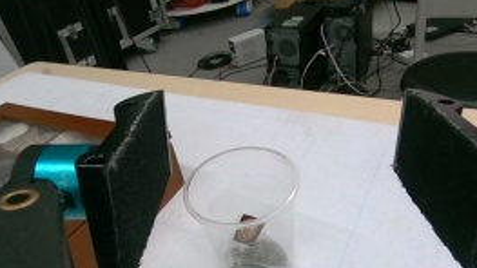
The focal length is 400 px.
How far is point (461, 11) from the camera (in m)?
1.57
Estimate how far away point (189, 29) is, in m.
2.92
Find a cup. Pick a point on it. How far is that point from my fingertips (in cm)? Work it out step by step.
Where the fingertips would meet: pixel (283, 161), depth ≈ 11.2 cm
Cup: pixel (240, 191), depth ≈ 27.5 cm
Forward = object depth - fingertip depth = 27.5 - 11.2 = 16.3 cm
Right of the fingertips ≈ -1.7 cm
Down from the fingertips ≈ 3.0 cm
Straight-line distance = √(forward² + right² + down²) = √(16.3² + (-1.7)² + 3.0²) = 16.7 cm
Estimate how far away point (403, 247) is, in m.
0.29
